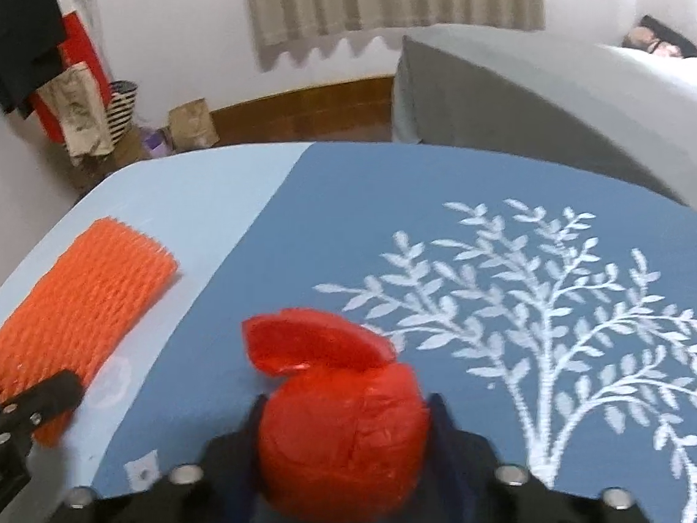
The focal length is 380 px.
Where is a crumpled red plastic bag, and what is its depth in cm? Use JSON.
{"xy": [343, 444], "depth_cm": 9.3}
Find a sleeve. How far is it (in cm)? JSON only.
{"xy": [84, 303], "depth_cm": 16.3}
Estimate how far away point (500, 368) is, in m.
0.139
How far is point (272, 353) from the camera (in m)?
0.124
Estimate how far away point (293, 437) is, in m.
0.095
